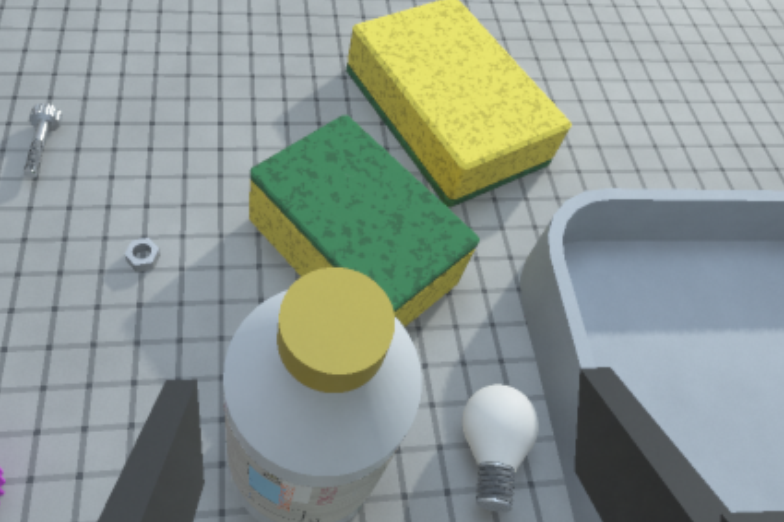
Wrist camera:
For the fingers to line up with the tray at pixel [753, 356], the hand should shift 18.1cm to the right.
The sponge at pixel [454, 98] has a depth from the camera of 35.5cm.
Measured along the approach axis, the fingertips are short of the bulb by 10.8cm.
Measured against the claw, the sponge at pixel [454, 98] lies right.
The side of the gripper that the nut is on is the left.
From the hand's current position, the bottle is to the left.
